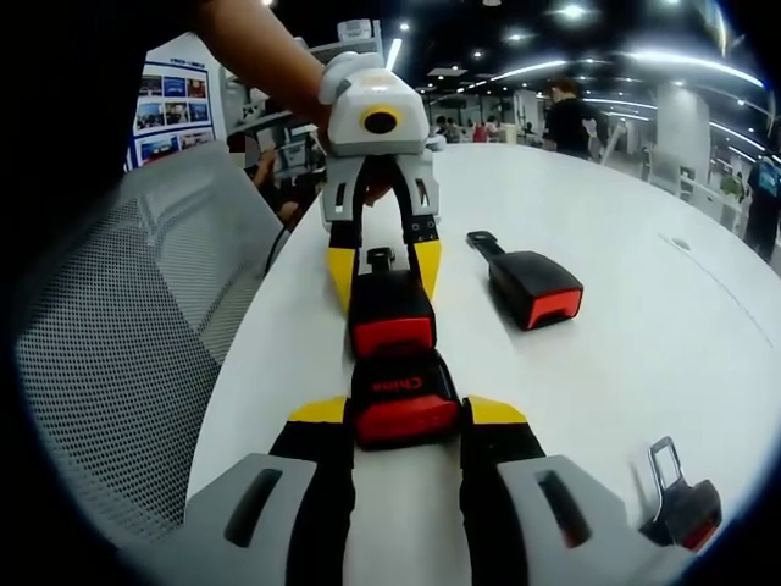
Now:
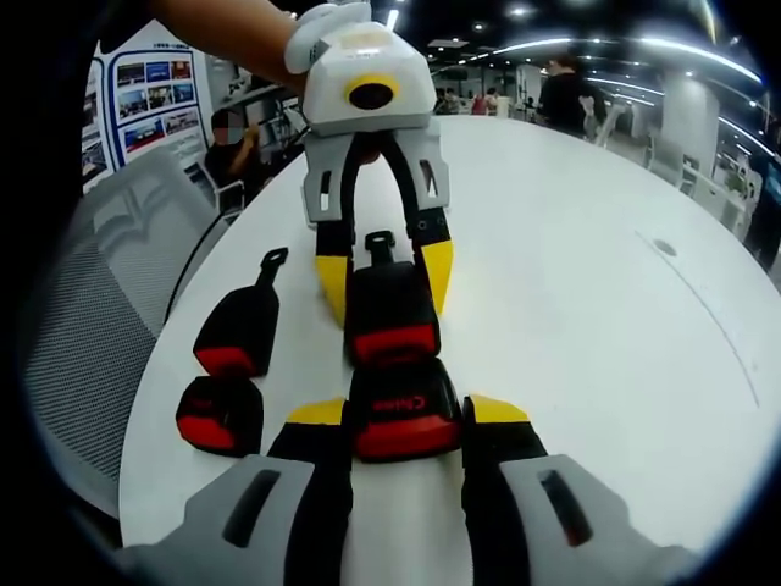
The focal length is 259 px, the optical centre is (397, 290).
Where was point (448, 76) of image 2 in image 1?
[447, 105]
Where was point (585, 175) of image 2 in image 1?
[604, 193]
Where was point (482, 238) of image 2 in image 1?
[554, 243]
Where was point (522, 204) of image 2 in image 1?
[570, 218]
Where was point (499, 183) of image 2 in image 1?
[544, 202]
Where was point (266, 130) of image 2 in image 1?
[279, 156]
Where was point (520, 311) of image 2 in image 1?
[602, 291]
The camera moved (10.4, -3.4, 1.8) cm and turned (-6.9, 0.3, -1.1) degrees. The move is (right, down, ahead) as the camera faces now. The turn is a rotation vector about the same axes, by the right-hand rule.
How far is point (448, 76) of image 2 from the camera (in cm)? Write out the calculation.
Match in image 1: (447, 105)
Lens distortion: too large to triangulate
Depth by eye ≈ 420.3 cm
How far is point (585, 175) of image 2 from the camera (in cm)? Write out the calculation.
Match in image 1: (604, 193)
Lens distortion: too large to triangulate
Depth by eye ≈ 37.5 cm
